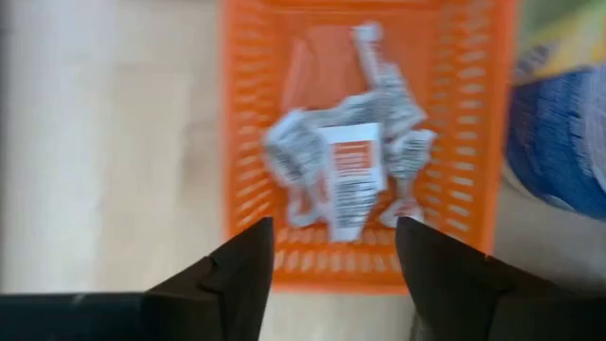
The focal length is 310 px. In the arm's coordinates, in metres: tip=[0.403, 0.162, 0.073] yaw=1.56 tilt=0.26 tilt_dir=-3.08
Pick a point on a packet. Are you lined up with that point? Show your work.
Packet: pixel (354, 171)
Where the gripper would land: (326, 199)
Gap right in the picture ≈ 0.015 m
Gap up in the picture ≈ 0.015 m
Picture right, in the arm's axes = (cos(yaw), sin(yaw)) = (cos(1.56), sin(1.56)) = (0.011, 1.000)
Picture up, in the arm's axes = (-sin(yaw), cos(yaw)) = (-1.000, 0.011)
Move = gap right × picture right + gap up × picture up = 0.015 × (0.011, 1.000) + 0.015 × (-1.000, 0.011) = (-0.015, 0.015) m
New position = tip + move = (0.403, 0.162) + (-0.015, 0.015) = (0.388, 0.177) m
Length of the move = √((-0.015)² + 0.015²) = 0.021 m
Lined up (within 0.02 m)? 0.021 ≥ 0.02, so no
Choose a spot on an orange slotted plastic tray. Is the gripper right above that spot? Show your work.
Orange slotted plastic tray: pixel (447, 39)
Where the gripper would land: (326, 199)
Gap right in the picture ≈ 0.062 m
Gap up in the picture ≈ 0.083 m
Picture right, in the arm's axes = (cos(yaw), sin(yaw)) = (cos(1.56), sin(1.56)) = (0.011, 1.000)
Picture up, in the arm's axes = (-sin(yaw), cos(yaw)) = (-1.000, 0.011)
Move = gap right × picture right + gap up × picture up = 0.062 × (0.011, 1.000) + 0.083 × (-1.000, 0.011) = (-0.082, 0.063) m
New position = tip + move = (0.403, 0.162) + (-0.082, 0.063) = (0.321, 0.225) m
Length of the move = √((-0.082)² + 0.063²) = 0.103 m
Lined up (within 0.02 m)? 0.103 ≥ 0.02, so no
